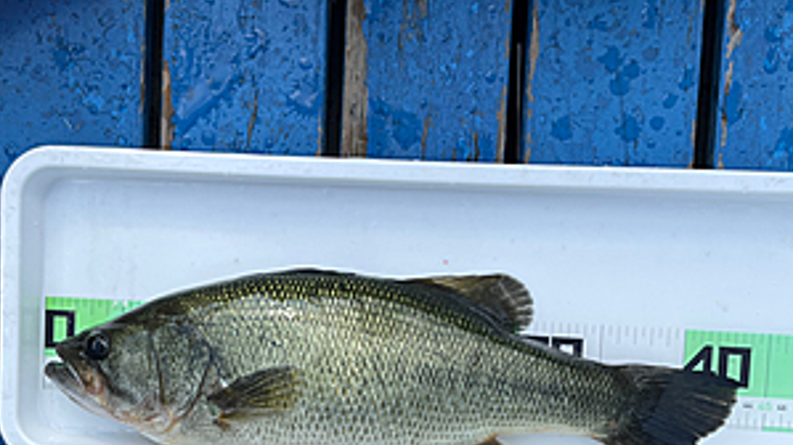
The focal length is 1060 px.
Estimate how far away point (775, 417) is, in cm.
70.2
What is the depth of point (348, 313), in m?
0.667
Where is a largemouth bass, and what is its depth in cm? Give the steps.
Position in the image: (375, 377)
Opposite edges: (57, 350), (730, 403)
Size in pixels = sqrt((730 - 57)^2 + (403 - 350)^2) = 675 px
Physical size: about 42.3 cm
Distance = focal length * physical size / size in pixels = 1060 * 42.3 / 675 = 66.4 cm
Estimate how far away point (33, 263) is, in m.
0.724
